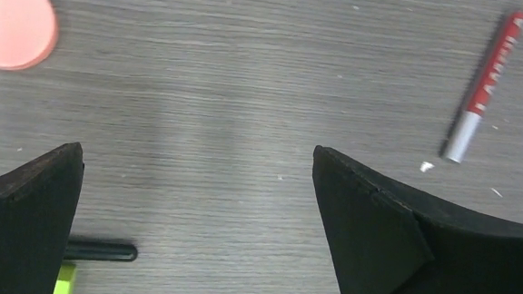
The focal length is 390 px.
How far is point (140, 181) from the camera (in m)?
0.260
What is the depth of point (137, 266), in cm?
25.9
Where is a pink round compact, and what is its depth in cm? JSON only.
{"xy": [6, 17], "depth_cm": 23.3}
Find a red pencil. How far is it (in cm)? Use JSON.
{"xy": [507, 37], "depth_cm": 29.7}
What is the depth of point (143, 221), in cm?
26.0
